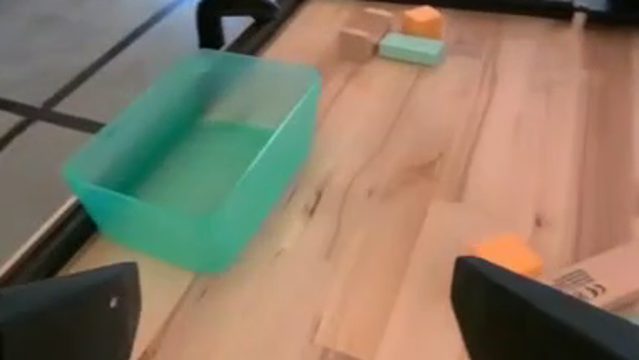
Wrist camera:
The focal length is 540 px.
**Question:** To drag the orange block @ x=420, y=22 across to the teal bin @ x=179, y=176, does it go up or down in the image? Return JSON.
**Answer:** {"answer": "down"}

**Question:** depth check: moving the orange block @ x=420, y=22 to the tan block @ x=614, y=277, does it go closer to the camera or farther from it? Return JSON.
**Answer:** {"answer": "closer"}

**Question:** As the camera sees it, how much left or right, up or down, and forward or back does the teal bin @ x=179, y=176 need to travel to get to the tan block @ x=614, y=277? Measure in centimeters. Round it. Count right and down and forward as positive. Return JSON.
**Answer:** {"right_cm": 28, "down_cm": 6, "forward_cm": -13}

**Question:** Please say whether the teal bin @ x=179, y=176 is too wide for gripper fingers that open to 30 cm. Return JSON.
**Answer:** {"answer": false}

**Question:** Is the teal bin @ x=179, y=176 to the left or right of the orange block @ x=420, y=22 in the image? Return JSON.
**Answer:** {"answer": "left"}

